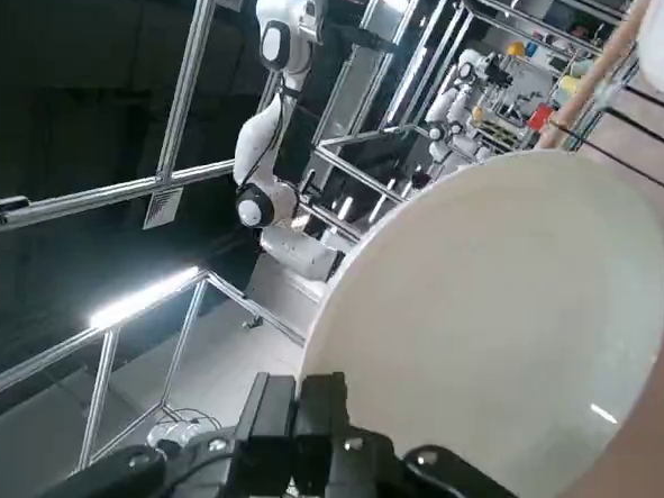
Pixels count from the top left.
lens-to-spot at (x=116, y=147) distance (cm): 349
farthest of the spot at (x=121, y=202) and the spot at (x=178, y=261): spot at (x=178, y=261)
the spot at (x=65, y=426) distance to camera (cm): 377
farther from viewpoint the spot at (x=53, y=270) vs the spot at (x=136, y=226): spot at (x=136, y=226)
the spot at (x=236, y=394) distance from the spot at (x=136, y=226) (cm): 215
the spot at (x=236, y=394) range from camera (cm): 487
